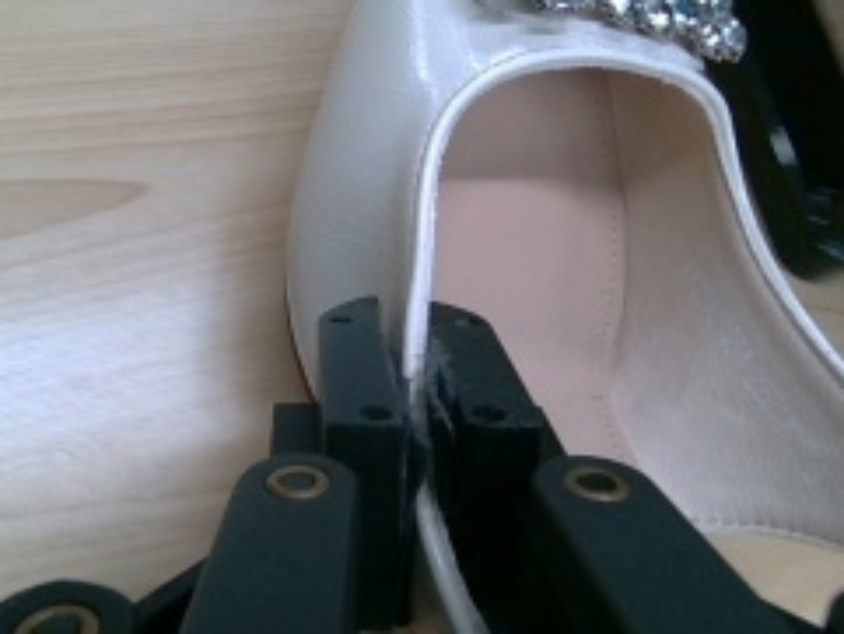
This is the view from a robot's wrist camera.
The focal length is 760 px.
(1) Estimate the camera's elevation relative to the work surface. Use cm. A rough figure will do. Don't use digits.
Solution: fifteen centimetres
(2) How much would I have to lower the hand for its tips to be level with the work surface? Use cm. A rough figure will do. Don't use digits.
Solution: five centimetres
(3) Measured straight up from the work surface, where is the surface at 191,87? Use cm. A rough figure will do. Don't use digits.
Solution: zero centimetres
